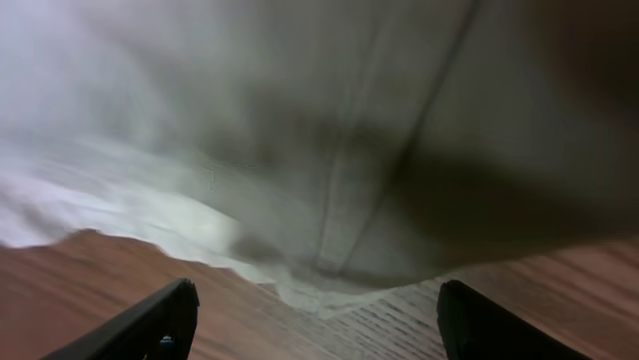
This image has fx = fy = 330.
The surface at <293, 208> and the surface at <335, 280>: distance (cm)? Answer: 3.8 centimeters
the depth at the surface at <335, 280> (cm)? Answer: 14.7 centimeters
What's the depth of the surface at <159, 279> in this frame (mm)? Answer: 188 millimeters
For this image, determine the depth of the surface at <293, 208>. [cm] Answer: 14.6 centimeters
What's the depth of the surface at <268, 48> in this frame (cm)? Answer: 13.3 centimeters
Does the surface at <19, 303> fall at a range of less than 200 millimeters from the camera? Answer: no
